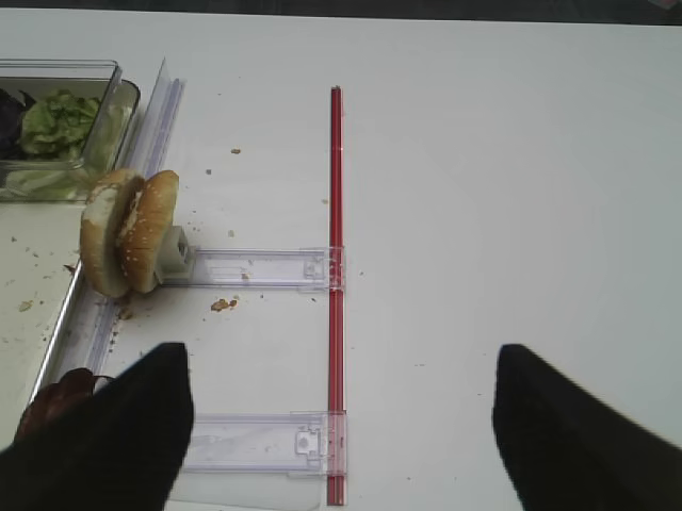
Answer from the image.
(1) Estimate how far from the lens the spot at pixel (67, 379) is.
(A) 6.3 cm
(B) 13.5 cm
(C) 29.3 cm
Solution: C
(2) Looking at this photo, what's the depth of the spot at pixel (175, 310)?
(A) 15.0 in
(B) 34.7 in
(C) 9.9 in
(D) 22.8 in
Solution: A
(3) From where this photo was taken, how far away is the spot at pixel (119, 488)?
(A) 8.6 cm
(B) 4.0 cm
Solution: A
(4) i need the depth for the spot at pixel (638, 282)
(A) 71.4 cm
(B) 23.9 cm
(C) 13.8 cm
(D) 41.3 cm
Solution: D
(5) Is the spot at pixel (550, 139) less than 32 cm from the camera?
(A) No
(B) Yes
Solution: A
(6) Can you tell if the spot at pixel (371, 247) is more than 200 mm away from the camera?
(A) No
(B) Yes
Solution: B
